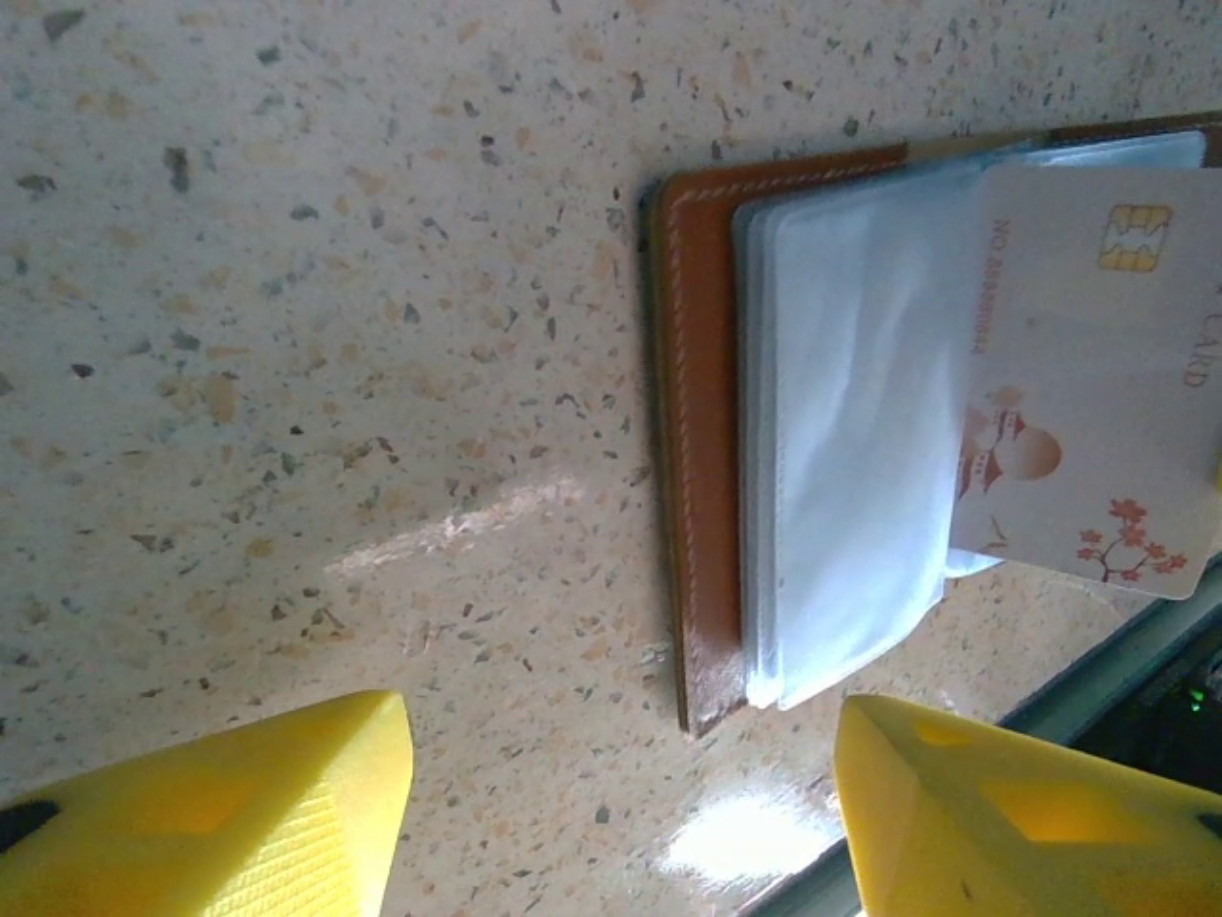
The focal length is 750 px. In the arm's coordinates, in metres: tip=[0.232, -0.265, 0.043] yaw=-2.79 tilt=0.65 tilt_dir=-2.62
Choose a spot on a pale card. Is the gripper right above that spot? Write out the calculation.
Pale card: pixel (1070, 363)
Going straight down, the gripper lands at: (499, 613)
Gap right in the image: about 0.105 m
Gap up in the image: about 0.031 m
Image right, in the arm's axes = (cos(yaw), sin(yaw)) = (cos(-2.79), sin(-2.79)) = (-0.939, -0.344)
Image up, in the arm's axes = (-sin(yaw), cos(yaw)) = (0.344, -0.939)
Move = gap right * image right + gap up * image up = 0.105 * (-0.939, -0.344) + 0.031 * (0.344, -0.939) = (-0.088, -0.065) m
Target = tip + move = (0.232, -0.265) + (-0.088, -0.065) = (0.144, -0.330) m
Length of the move = sqrt((-0.088)^2 + (-0.065)^2) = 0.109 m
Lined up (within 0.02 m)? 0.109 >= 0.02, so no
